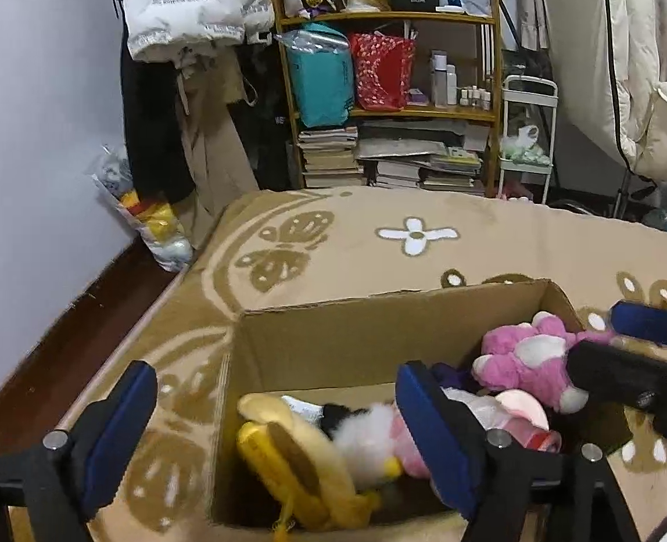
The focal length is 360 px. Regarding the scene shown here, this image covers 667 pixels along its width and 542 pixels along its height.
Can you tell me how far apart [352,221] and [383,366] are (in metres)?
0.284

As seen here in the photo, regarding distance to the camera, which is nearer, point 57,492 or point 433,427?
point 57,492

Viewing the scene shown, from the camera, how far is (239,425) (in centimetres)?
19.9

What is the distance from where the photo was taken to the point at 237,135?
3.452 ft

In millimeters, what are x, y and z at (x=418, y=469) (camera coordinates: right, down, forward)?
(53, 113, 181)

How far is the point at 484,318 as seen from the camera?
0.854 feet

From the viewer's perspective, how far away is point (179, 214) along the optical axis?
1.084m

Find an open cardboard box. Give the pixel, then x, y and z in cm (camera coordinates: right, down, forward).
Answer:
(340, 338), at (0.6, 4.9, 25.9)

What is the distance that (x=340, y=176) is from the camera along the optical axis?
3.910 ft

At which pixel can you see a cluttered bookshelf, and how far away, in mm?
[398, 94], 1025 mm

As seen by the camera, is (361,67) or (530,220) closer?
(530,220)

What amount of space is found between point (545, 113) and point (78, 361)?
1841mm

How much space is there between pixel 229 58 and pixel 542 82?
38.67 inches

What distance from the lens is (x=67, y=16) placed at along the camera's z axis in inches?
26.30

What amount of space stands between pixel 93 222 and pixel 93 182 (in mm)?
149

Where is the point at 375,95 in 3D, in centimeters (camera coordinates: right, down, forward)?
(14.8, -54.7, 103.0)

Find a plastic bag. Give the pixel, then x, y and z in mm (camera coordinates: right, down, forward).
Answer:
(154,228), at (-581, -143, 1066)

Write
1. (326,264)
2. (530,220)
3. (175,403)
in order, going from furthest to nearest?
(530,220) → (326,264) → (175,403)

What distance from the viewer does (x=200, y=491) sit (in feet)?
0.764

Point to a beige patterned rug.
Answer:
[456,251]

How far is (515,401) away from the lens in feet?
0.591

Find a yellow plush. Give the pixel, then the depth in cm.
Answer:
(294, 454), 16.7 cm

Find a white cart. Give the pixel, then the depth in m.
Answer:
[526,140], 1.017 m
